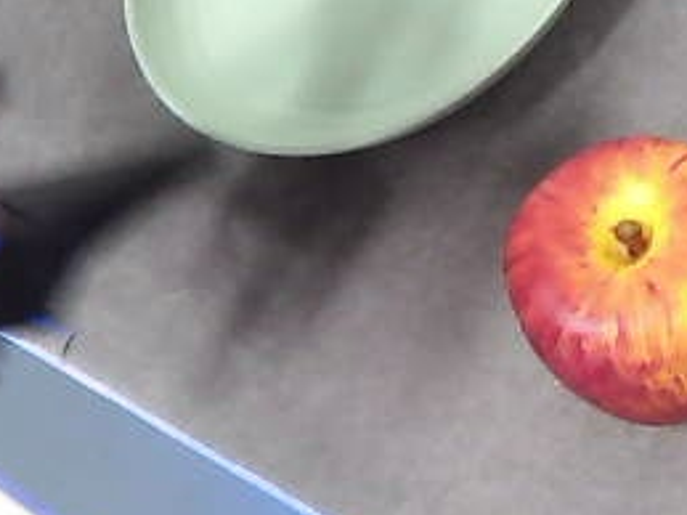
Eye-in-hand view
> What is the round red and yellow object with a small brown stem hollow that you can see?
It is an apple.
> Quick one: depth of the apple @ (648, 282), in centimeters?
28.7
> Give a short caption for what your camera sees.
Apple and pale green dish on a grey surface
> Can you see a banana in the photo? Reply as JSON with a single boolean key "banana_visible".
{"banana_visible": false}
